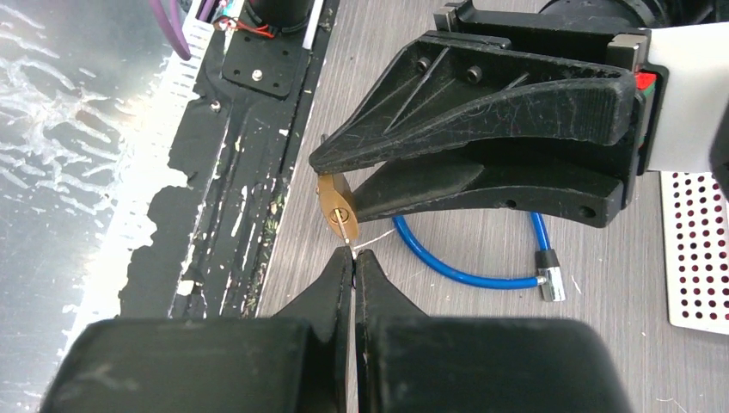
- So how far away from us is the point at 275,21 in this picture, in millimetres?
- Around 382 millimetres
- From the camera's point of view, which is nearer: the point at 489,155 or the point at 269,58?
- The point at 489,155
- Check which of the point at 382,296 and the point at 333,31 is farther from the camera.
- The point at 333,31
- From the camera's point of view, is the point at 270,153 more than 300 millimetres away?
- Yes
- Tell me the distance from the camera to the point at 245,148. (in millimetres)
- Around 370 millimetres
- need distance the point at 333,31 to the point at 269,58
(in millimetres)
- Around 89 millimetres
